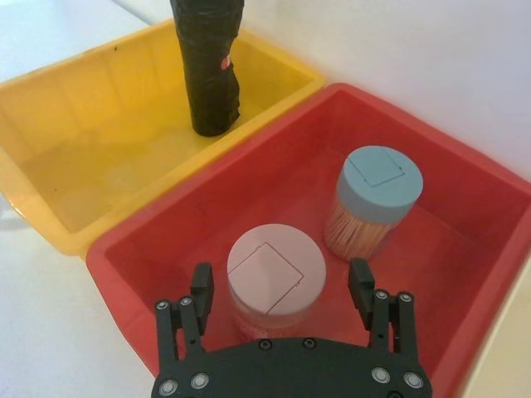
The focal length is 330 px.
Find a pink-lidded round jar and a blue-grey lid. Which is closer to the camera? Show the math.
Pink-lidded round jar: at (274, 279), depth ≈ 15.6 cm
Blue-grey lid: at (382, 178), depth ≈ 19.9 cm
Compare the depths: 15.6 < 19.9
Answer: pink-lidded round jar
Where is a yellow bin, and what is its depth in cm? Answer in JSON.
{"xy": [84, 107], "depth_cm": 30.9}
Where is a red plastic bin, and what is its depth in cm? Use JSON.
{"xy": [165, 224], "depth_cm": 20.3}
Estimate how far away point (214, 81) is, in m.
0.280
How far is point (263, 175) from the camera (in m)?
0.263
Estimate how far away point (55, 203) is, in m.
0.279
